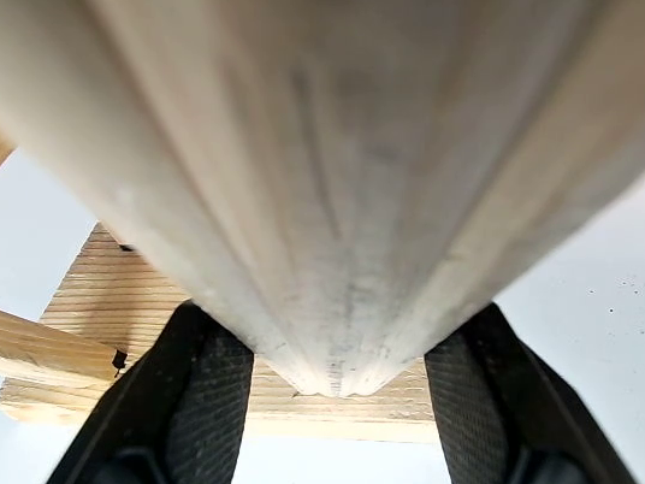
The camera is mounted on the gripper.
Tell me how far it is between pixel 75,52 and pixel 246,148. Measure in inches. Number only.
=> 0.6
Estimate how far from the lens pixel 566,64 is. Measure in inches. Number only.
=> 1.3
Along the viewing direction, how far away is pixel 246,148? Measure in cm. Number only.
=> 3.8
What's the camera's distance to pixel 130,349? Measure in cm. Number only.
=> 17.9
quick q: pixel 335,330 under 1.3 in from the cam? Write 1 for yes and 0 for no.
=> 0
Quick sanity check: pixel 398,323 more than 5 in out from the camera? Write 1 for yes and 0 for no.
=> 0
